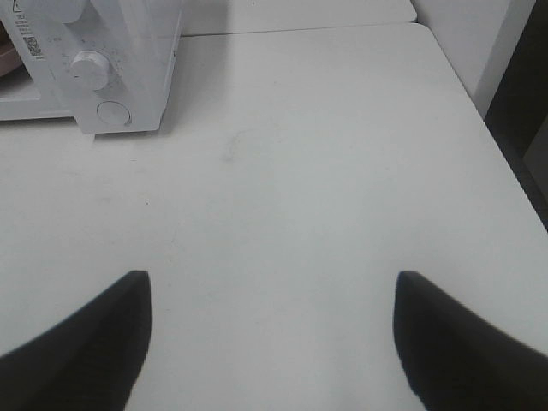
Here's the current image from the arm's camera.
1. Width of the round button at column 113, row 113 please. Use centimeters. Number only.
3.6
2. Which object has the greater depth, the microwave or the round button at column 113, row 113?
round button
